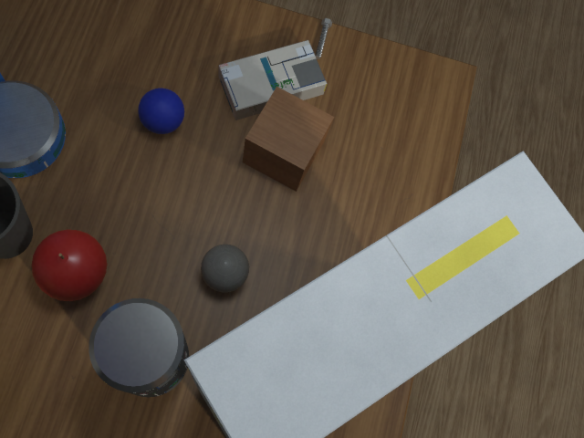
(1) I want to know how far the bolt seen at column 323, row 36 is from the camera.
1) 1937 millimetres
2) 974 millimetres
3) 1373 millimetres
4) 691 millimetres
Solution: 4) 691 millimetres
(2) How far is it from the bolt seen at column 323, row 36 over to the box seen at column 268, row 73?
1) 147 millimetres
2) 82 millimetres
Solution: 2) 82 millimetres
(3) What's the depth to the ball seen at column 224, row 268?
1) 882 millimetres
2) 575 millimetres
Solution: 2) 575 millimetres
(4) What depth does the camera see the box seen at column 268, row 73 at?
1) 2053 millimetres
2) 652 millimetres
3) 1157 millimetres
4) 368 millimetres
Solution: 2) 652 millimetres
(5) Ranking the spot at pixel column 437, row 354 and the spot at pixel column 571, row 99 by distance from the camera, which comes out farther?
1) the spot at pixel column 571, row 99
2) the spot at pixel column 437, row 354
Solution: 1) the spot at pixel column 571, row 99
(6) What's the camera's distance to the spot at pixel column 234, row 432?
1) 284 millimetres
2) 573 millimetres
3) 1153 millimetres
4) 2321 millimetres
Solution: 1) 284 millimetres
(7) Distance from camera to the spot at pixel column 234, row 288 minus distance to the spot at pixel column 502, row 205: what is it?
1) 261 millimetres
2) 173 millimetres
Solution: 1) 261 millimetres
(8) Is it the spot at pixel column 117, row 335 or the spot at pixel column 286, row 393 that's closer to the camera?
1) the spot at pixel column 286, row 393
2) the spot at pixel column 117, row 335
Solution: 1) the spot at pixel column 286, row 393
